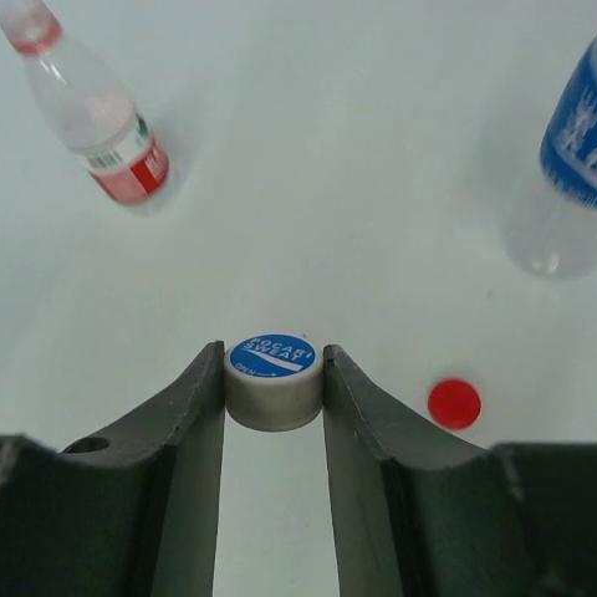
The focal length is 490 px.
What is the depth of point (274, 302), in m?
0.36
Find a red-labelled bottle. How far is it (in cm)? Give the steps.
Position in the image: (87, 105)
Edge pixels: (49, 123), (111, 69)
Size in pixels = √((111 − 49)² + (123 − 69)²) = 82 px
True size ≈ 5.7 cm
Distance = focal length × true size / size in pixels = 490 × 5.7 / 82 = 34.1 cm
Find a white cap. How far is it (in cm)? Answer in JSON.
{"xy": [31, 27], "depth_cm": 28.7}
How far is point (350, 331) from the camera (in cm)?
34.5
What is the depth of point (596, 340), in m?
0.31
